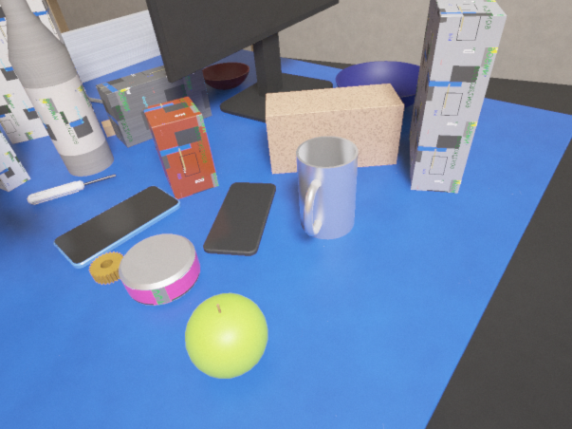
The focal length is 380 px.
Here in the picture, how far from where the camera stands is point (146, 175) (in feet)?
2.037

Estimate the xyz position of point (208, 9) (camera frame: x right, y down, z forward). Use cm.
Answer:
(-12.0, -31.6, 58.3)

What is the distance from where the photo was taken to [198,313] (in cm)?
32.6

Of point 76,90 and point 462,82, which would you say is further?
point 76,90

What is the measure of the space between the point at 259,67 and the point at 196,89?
13.7 cm

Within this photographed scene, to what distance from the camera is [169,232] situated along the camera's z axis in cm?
50.8

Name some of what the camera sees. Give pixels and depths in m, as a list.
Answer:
- phone (115,226): 0.513 m
- can (159,269): 0.409 m
- mug (328,186): 0.421 m
- monitor (231,27): 0.636 m

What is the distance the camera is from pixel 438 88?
1.442ft

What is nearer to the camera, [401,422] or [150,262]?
[401,422]

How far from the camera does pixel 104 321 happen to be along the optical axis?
405mm

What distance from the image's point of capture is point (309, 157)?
0.468m

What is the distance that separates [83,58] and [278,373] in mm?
967

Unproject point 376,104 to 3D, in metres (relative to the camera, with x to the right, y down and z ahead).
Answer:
(0.128, -0.155, 0.533)

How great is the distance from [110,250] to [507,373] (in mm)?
1068

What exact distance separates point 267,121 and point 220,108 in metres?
0.284

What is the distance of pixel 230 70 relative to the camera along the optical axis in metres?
0.919

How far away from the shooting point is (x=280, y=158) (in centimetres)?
57.7

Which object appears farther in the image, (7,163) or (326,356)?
(7,163)
